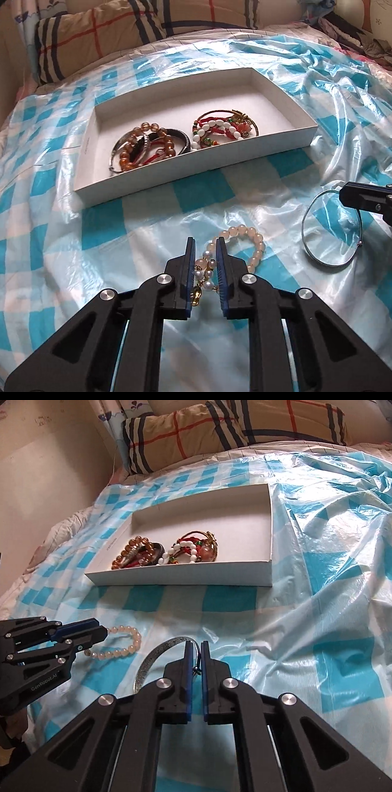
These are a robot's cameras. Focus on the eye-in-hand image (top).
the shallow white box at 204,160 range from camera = 0.184 m
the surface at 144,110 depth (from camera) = 0.277 m
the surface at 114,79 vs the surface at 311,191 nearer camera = the surface at 311,191
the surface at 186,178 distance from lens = 0.198 m
